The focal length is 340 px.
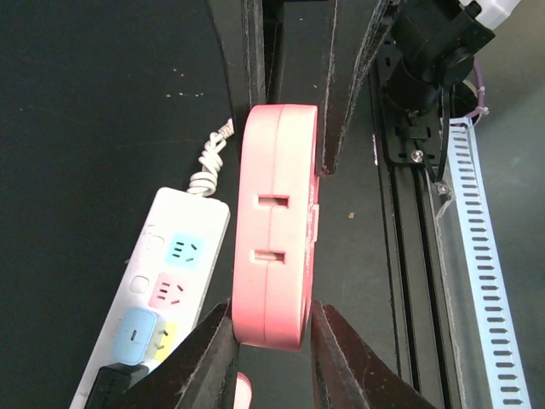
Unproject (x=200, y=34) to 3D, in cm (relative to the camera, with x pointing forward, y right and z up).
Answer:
(47.7, -10.5, 24.8)

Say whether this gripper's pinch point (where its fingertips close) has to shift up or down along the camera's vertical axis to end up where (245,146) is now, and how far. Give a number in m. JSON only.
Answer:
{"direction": "up", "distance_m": 0.048}

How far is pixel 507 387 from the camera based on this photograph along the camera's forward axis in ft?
1.092

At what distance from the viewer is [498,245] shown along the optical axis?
387mm

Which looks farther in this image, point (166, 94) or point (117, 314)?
point (166, 94)

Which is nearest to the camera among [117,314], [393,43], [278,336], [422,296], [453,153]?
[278,336]

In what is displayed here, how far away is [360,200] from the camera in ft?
1.310

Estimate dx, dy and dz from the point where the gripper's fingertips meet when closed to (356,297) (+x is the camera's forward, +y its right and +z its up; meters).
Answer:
(0.263, 0.089, -0.064)

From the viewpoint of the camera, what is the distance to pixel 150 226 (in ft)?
1.116

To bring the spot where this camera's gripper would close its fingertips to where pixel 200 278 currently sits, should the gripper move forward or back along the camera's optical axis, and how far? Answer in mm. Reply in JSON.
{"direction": "forward", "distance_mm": 232}

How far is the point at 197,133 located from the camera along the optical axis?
41.9 centimetres

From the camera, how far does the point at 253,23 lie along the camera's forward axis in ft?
0.293

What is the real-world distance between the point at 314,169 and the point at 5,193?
0.426 metres

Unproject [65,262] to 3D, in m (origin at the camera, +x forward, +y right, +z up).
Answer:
(0.353, -0.222, -0.059)

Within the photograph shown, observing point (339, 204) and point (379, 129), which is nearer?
point (339, 204)

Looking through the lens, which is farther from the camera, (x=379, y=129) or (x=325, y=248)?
(x=379, y=129)

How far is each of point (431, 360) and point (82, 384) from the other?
0.333 m

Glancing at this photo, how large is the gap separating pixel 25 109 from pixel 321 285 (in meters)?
0.424

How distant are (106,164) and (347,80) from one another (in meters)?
0.378

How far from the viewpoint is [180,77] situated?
0.448 metres

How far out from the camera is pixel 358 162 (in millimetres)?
417

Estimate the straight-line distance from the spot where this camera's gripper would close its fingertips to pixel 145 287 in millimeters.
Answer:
259

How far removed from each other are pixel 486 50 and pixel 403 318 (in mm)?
420

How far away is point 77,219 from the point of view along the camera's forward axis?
1.214 feet

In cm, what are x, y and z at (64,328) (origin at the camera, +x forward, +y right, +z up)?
(33.1, -21.0, -12.1)

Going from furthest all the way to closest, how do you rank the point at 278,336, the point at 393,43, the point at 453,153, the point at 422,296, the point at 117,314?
the point at 393,43, the point at 453,153, the point at 422,296, the point at 117,314, the point at 278,336

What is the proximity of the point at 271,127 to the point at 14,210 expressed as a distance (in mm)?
408
